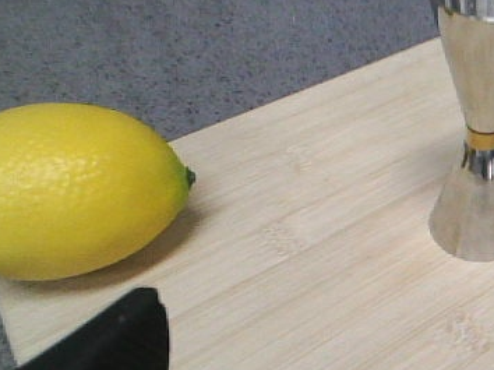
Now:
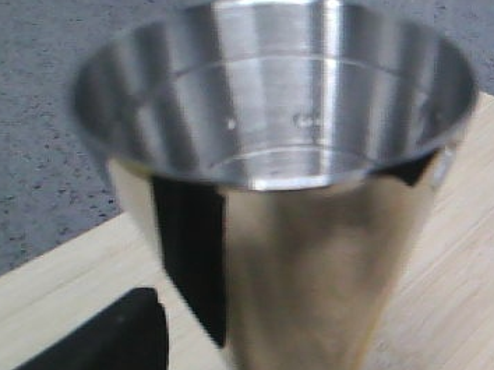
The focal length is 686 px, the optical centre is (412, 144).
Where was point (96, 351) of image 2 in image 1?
on the gripper
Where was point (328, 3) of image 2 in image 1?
out of view
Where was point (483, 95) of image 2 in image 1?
out of view
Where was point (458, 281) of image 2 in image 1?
out of view
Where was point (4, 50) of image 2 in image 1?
out of view
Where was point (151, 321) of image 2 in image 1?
on the gripper
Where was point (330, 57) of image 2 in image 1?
out of view
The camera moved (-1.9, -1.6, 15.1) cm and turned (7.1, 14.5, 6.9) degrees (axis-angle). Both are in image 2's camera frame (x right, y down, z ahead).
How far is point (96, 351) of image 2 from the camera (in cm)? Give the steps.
Match in image 1: it moves with the camera, so can't triangulate
Depth by eye ≈ 8.8 cm
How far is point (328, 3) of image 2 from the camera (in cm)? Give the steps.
Match in image 1: out of view, so can't triangulate
Depth by eye ≈ 9.4 cm
